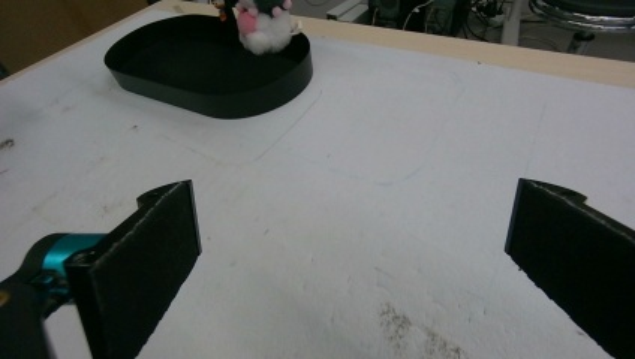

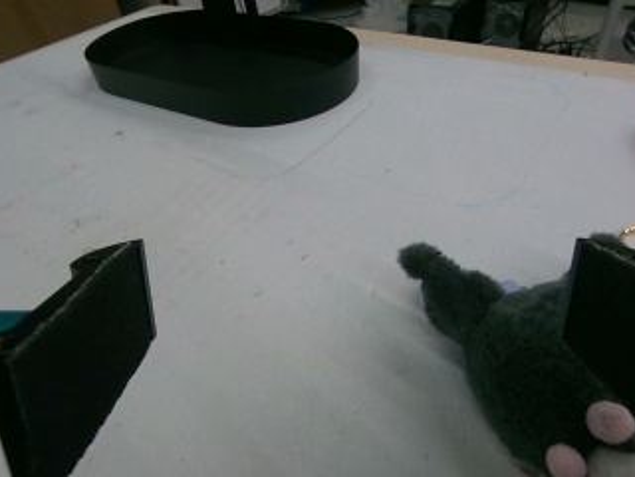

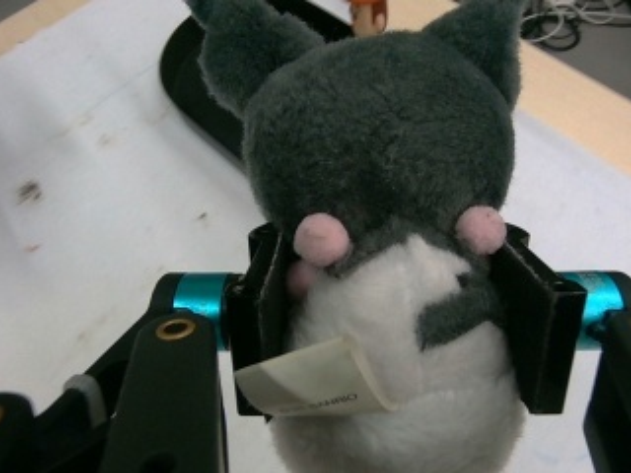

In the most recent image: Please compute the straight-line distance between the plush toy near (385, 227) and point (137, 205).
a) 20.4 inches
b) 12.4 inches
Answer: b
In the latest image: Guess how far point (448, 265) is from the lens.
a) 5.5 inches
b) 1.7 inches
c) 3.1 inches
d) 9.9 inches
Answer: c
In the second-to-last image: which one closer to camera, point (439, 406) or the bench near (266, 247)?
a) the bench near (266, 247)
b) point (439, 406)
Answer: b
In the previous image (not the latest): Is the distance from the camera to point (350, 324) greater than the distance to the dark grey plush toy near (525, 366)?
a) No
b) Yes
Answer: b
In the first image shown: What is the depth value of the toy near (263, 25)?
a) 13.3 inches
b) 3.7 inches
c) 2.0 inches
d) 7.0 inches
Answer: a
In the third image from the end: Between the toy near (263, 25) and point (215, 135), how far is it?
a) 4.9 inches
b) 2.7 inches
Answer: a
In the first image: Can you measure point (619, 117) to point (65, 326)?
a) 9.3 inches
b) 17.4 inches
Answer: b
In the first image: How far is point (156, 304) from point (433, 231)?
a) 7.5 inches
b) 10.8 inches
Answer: a
